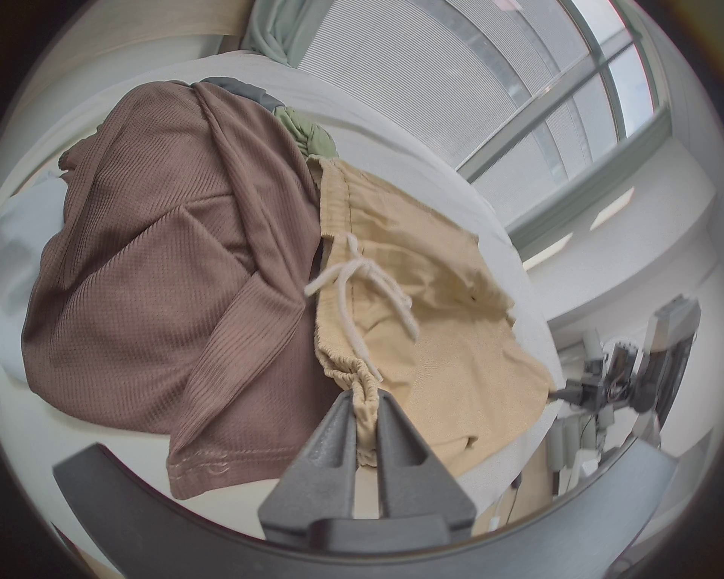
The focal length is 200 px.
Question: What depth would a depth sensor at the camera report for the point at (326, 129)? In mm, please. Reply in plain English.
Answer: The camera sees the point at (326, 129) at a depth of 333 mm.

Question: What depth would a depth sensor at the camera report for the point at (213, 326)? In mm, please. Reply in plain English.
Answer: The camera sees the point at (213, 326) at a depth of 92 mm.

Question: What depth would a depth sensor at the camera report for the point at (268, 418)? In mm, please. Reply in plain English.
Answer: The camera sees the point at (268, 418) at a depth of 91 mm.

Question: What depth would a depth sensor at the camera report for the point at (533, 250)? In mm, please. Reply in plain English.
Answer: The camera sees the point at (533, 250) at a depth of 1547 mm.

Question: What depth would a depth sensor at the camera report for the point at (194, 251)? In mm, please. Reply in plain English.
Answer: The camera sees the point at (194, 251) at a depth of 95 mm.

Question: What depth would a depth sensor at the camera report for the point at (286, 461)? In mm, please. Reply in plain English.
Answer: The camera sees the point at (286, 461) at a depth of 84 mm.

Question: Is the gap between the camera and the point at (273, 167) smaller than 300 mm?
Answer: Yes.

